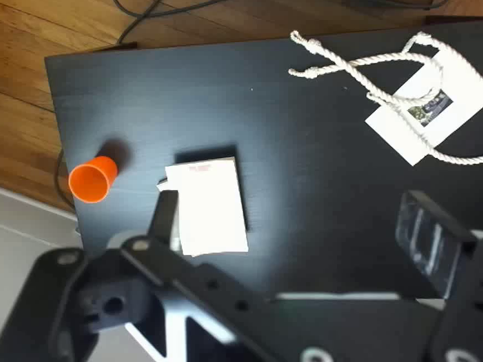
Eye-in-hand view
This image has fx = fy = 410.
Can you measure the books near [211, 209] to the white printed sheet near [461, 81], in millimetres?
roughly 507 millimetres

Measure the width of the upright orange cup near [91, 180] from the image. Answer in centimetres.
I'd say 9.9 centimetres.

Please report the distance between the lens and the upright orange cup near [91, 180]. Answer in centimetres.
It's 81.9 centimetres away.

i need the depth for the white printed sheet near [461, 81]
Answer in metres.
Roughly 0.706 metres from the viewpoint.

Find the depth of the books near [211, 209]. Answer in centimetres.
It's about 82.8 centimetres away.

